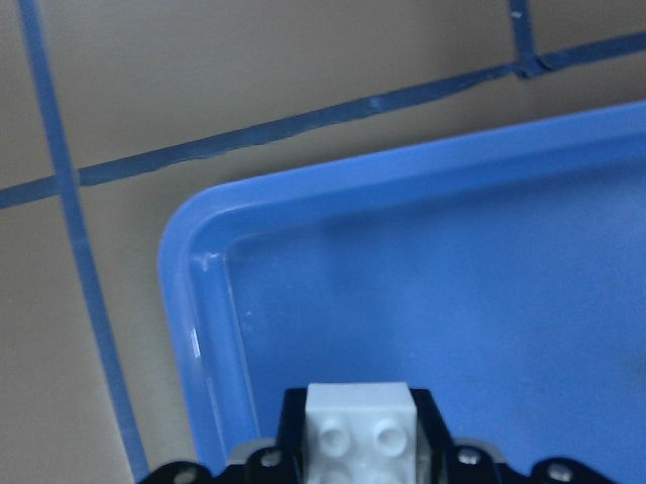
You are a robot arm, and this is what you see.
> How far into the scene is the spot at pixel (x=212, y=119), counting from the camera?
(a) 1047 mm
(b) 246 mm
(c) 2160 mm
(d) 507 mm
b
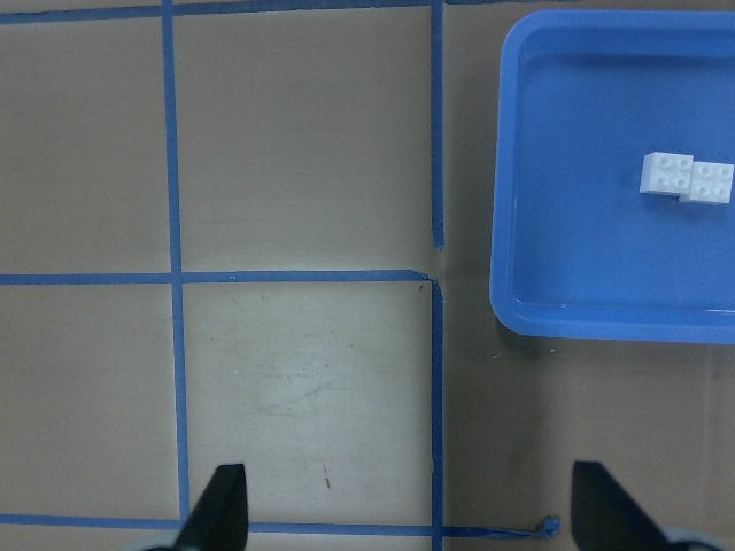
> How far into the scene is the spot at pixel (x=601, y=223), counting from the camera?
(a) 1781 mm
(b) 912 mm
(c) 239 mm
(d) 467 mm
d
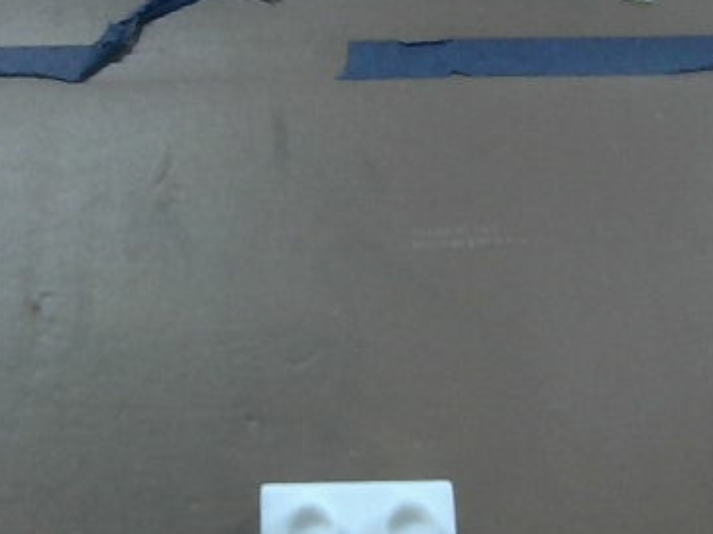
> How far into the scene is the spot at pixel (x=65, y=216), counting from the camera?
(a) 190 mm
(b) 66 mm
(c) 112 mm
a
